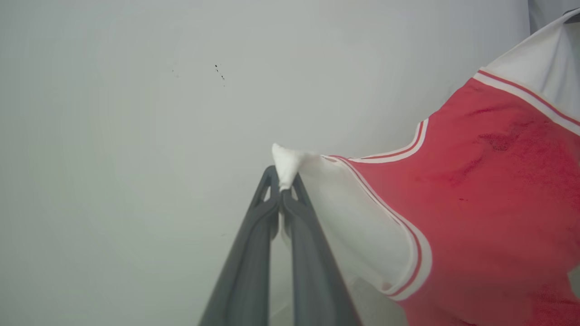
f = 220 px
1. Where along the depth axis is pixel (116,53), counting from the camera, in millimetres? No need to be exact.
About 355 millimeters from the camera.
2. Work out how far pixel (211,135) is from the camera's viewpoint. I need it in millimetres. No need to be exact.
It's roughly 427 millimeters from the lens.
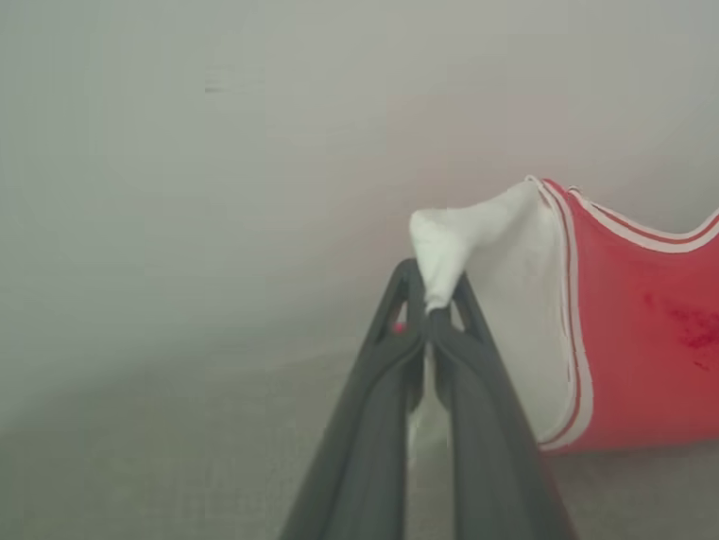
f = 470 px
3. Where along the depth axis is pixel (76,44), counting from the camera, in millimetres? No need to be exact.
About 382 millimeters from the camera.
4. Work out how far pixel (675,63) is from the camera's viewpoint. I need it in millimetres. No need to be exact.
It's roughly 390 millimeters from the lens.
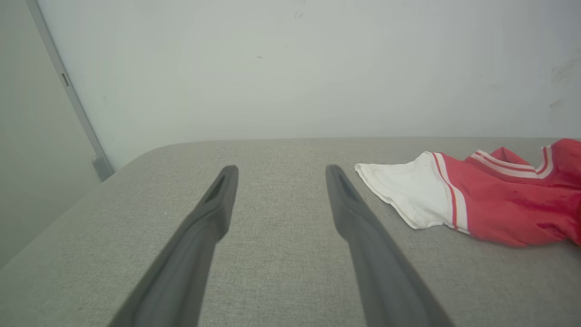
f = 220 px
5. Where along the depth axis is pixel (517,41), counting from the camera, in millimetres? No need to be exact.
About 543 millimeters from the camera.
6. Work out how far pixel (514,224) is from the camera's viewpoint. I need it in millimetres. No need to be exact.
It's roughly 211 millimeters from the lens.
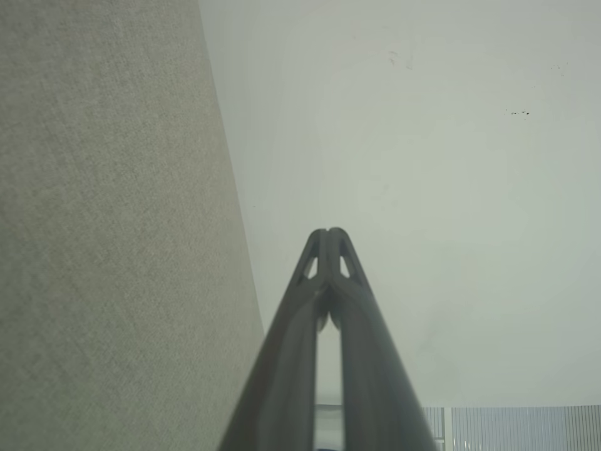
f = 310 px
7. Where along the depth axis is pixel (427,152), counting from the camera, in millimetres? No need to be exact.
About 610 millimeters from the camera.
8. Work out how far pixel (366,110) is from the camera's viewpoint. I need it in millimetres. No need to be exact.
It's roughly 575 millimeters from the lens.
